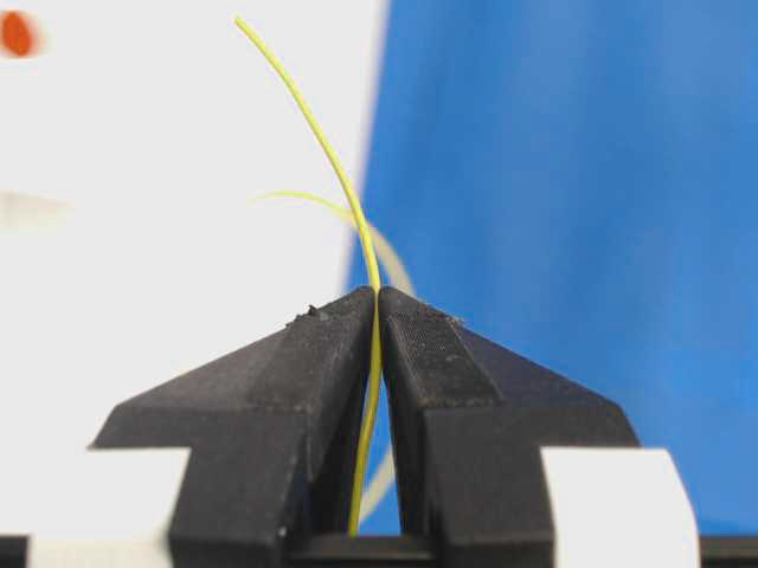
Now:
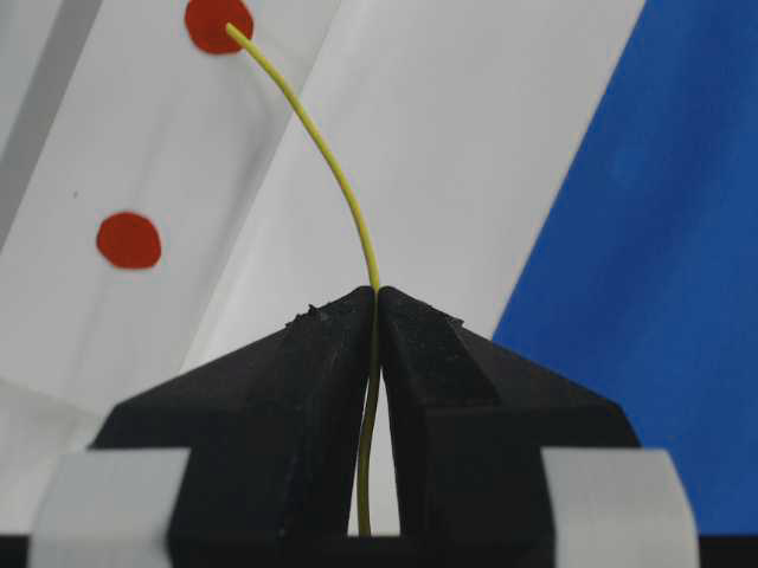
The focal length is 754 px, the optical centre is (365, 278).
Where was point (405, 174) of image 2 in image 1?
out of view
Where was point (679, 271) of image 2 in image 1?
[529, 29]
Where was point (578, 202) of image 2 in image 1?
out of view
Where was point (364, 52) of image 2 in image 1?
out of view
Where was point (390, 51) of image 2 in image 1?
out of view
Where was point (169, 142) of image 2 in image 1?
out of view
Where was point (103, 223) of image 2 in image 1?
[1, 21]
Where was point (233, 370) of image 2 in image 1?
on the gripper
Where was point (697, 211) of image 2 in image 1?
out of view
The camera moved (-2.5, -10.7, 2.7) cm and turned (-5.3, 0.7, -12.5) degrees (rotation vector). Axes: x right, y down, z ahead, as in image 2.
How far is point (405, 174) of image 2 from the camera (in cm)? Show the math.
Same point in image 1: out of view, so can't triangulate
Depth ≈ 23.7 cm
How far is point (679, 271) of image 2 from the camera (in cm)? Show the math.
Same point in image 1: (529, 29)
Lens distortion: small
Without the rotation = (529, 29) rotated by (5.3, -0.7, 12.5) degrees = (584, -7)
Shift in y = -7 - 271 = -278 px
Pixels from centre = -7 - 278 = -285 px
Depth = (focal length · move down - pixels from centre · move ahead) / shift = (754 · (-10.7) - (-285) · 2.7) / (-278) = (-8067.8 - (-769.5)) / (-278) = -7298.3 / (-278) = 26.3 cm
